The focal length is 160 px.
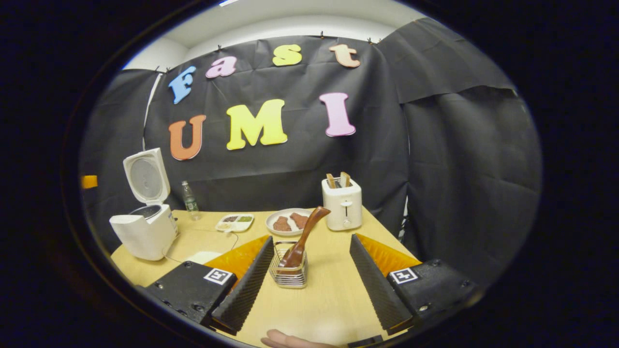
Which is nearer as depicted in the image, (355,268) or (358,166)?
(355,268)

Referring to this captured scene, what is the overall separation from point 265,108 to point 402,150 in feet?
2.865

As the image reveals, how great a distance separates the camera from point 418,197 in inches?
30.65

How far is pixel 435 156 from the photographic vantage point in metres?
0.620

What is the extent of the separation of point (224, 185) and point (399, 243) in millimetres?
905

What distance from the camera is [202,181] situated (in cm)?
77.3

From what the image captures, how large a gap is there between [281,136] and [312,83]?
422 millimetres

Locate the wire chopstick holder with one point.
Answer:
(289, 273)

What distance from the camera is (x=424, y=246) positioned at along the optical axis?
0.694 m

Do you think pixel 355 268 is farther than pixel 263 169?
No

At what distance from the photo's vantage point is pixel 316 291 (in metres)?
0.256

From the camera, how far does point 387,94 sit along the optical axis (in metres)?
0.780

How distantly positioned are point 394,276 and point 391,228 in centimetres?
110.3

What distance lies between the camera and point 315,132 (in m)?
0.809

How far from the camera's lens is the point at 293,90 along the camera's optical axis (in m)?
0.782

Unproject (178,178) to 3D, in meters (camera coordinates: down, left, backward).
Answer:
(0.011, 0.845, -0.720)

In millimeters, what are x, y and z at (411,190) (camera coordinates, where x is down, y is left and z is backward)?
(99, -642, -840)
